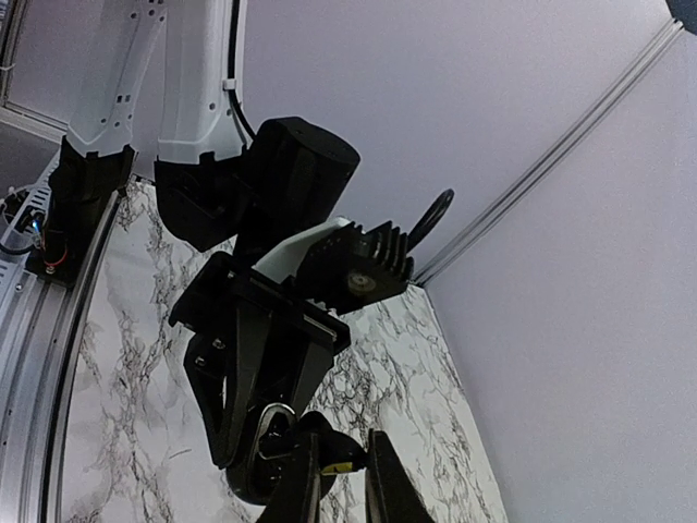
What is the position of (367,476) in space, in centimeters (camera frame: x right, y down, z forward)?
(0.6, 4.9, 7.4)

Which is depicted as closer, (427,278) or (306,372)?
(306,372)

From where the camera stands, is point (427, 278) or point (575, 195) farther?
point (427, 278)

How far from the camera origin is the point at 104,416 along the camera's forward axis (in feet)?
1.005

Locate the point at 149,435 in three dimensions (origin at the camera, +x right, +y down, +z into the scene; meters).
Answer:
(-0.196, 0.183, 0.326)

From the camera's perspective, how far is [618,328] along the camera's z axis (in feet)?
1.754

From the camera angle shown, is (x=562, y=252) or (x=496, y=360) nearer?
(x=562, y=252)

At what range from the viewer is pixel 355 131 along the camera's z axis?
25.48 inches

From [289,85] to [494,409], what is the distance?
0.722m

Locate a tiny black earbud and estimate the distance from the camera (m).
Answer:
(335, 452), 0.080 m

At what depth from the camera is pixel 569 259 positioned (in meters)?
0.662

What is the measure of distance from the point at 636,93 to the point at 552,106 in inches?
8.64

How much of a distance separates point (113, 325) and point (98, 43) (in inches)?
12.05

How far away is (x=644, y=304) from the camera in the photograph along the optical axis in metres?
0.504

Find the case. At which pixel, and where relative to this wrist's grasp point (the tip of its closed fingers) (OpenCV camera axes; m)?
[255, 452], offset (-0.037, 0.031, 0.049)

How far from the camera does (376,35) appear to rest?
52.1 centimetres

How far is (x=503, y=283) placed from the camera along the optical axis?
0.775 metres

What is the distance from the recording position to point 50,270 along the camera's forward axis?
0.350 meters

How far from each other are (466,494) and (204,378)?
0.564 m
